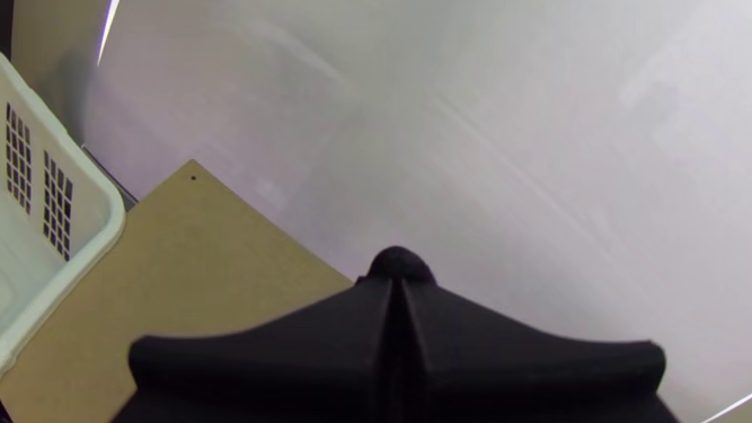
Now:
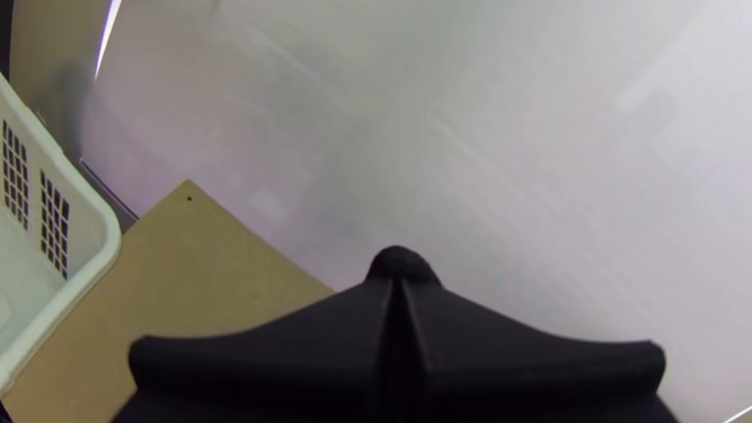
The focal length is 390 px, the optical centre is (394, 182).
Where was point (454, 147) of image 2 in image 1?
[456, 131]
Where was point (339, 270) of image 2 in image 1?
[342, 251]
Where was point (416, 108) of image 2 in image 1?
[419, 93]
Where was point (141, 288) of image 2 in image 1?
[144, 266]
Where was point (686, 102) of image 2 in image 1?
[684, 92]
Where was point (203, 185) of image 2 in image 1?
[207, 165]
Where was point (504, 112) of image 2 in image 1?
[505, 97]
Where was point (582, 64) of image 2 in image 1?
[582, 52]
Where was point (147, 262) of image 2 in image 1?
[149, 241]
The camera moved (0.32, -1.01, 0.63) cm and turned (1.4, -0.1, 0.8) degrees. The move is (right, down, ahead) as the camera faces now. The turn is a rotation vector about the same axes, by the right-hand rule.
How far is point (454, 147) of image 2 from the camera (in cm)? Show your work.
Same point in image 1: (456, 131)
Lens distortion: small
With the camera's turn undone = (456, 131) rotated by (-1.4, 0.1, -0.8) degrees = (456, 140)
Disparity in y = 140 − 147 = -7 px, too small to triangulate
Depth ≈ 51.2 cm
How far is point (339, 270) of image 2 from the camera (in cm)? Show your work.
Same point in image 1: (342, 251)
Lens distortion: small
With the camera's turn undone = (342, 251) rotated by (-1.4, 0.1, -0.8) degrees = (343, 262)
Disparity in y = 262 − 270 = -8 px, too small to triangulate
Depth ≈ 66.8 cm
